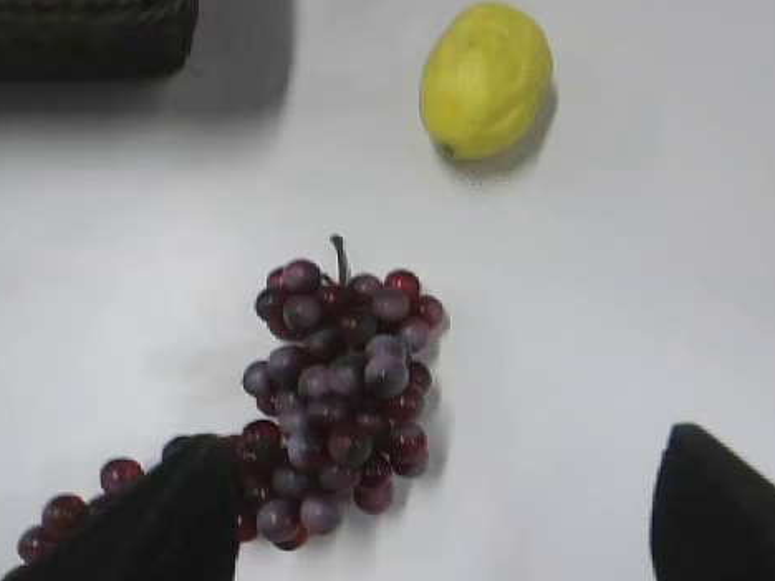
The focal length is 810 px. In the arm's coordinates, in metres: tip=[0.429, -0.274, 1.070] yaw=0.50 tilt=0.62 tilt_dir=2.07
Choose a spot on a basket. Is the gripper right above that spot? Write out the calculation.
Basket: at (58, 25)
Where the gripper would land: (439, 488)
Gap right in the image ~ -0.156 m
Gap up in the image ~ 0.189 m
Image right, in the arm's axes = (cos(yaw), sin(yaw)) = (cos(0.50), sin(0.50)) = (0.878, 0.479)
Image up, in the arm's axes = (-sin(yaw), cos(yaw)) = (-0.479, 0.878)
Move = gap right * image right + gap up * image up = -0.156 * (0.878, 0.479) + 0.189 * (-0.479, 0.878) = (-0.227, 0.091) m
Target = tip + move = (0.429, -0.274) + (-0.227, 0.091) = (0.202, -0.183) m
Distance to move = sqrt((-0.227)**2 + 0.091**2) = 0.245 m
Lined up (within 0.02 m)? 0.245 >= 0.02, so no
